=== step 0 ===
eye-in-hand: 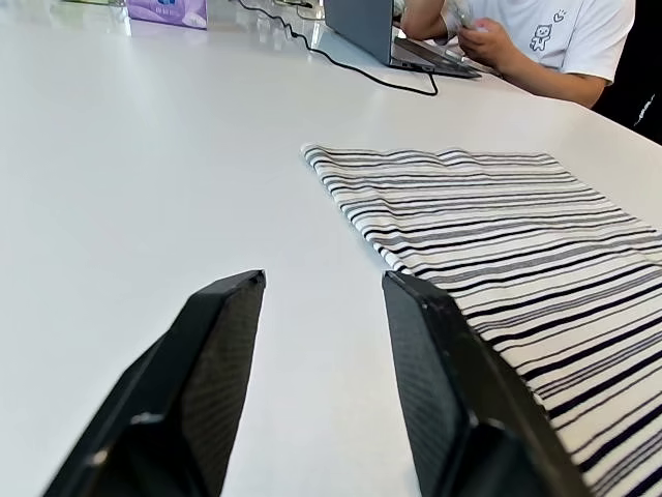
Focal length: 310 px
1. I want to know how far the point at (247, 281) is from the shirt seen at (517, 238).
Roughly 254 mm in a straight line.
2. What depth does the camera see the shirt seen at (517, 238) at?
Around 265 mm.
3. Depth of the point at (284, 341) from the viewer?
I'd estimate 158 mm.
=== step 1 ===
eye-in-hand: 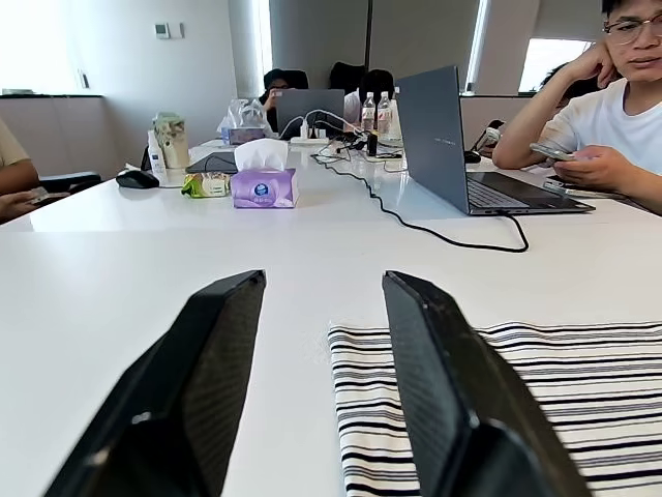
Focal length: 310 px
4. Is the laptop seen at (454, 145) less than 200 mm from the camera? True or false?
False
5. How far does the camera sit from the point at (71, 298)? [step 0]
The depth is 149 mm.
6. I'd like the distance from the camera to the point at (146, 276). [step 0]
It's roughly 167 mm from the lens.
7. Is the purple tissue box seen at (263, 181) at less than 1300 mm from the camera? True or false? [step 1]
True
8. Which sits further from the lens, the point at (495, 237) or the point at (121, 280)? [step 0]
The point at (495, 237).
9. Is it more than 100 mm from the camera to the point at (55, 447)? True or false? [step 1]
True
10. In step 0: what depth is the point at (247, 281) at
That's 87 mm.
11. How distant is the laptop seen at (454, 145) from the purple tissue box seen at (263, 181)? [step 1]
Looks like 343 mm.
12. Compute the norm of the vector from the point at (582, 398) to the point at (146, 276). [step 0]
The distance is about 240 mm.
